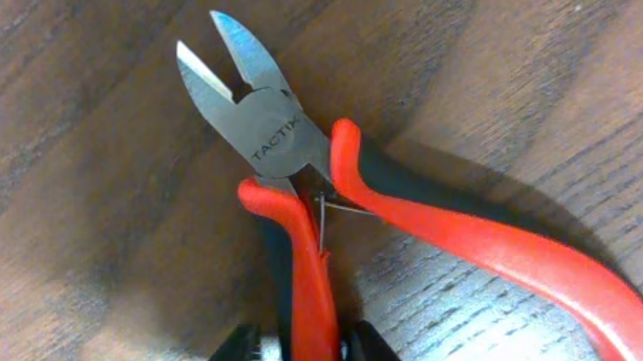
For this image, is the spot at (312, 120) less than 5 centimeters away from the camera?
No
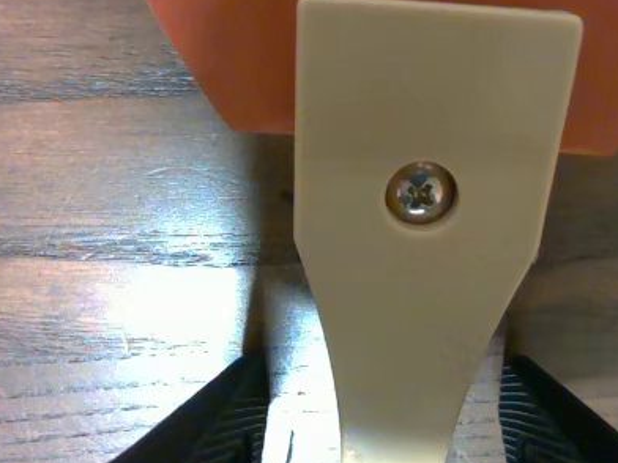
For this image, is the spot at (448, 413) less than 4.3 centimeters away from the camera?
No
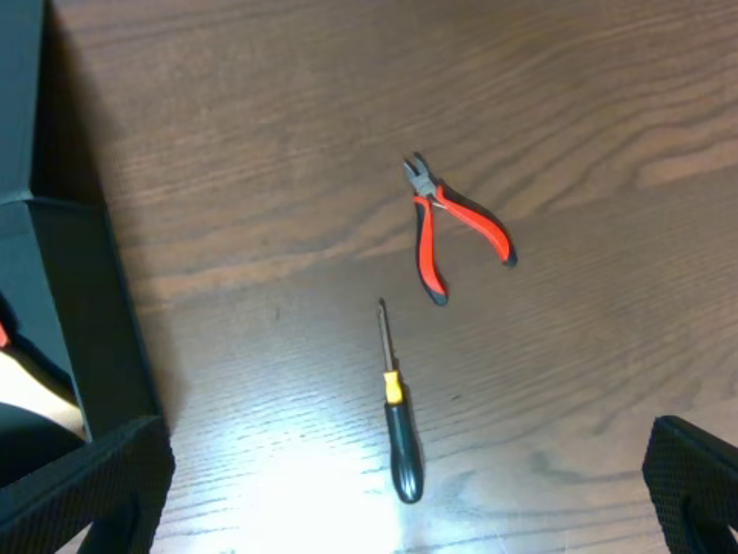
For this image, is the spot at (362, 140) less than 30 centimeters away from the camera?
No
